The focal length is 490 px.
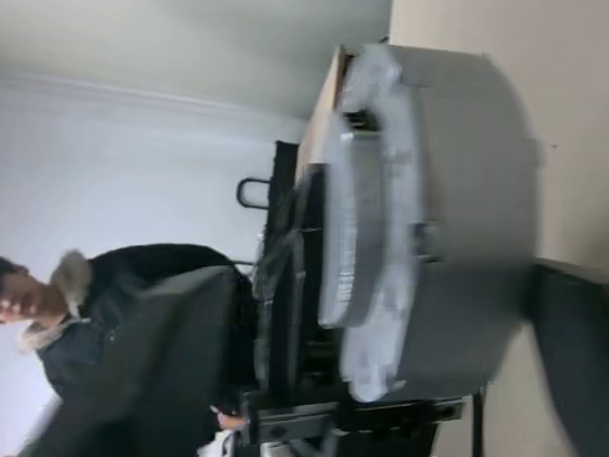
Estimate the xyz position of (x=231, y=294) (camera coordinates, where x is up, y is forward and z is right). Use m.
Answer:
(-0.013, 0.097, -0.014)

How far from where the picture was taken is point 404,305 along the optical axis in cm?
8.8

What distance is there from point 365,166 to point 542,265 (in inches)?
1.53

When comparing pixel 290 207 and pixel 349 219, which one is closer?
pixel 349 219

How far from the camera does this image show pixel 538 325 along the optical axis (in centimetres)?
9.0

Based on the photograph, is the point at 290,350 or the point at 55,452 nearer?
the point at 55,452

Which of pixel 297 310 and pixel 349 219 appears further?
pixel 297 310

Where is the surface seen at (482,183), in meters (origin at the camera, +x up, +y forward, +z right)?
(0.008, 0.087, 0.032)

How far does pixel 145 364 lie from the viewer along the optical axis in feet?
0.224

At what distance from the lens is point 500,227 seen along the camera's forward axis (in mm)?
87

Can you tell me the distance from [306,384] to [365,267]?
0.207 feet

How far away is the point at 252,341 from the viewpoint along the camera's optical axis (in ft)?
0.560

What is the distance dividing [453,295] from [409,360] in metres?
0.015

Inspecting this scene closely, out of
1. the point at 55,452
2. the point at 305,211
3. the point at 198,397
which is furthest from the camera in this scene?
the point at 305,211

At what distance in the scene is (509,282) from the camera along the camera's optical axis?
8.9 cm

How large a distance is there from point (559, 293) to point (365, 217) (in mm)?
37

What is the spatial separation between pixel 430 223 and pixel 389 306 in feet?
0.065

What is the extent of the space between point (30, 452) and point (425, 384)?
0.070 m

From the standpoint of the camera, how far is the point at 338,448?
147mm

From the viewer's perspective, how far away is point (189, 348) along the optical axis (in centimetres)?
8.2

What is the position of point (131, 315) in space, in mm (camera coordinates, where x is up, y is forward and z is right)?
(-14, 79, -28)

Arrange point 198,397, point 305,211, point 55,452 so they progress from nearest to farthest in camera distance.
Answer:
point 55,452, point 198,397, point 305,211

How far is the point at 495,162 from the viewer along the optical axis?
0.089 meters
